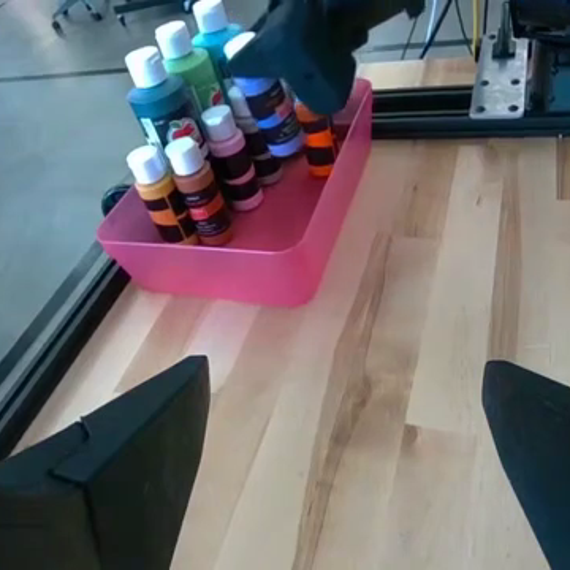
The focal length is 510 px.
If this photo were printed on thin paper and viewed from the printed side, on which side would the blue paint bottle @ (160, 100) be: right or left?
left

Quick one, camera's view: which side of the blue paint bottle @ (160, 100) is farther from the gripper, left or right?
left

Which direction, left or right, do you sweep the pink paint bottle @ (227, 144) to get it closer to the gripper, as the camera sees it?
right

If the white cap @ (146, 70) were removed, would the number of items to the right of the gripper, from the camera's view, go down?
no

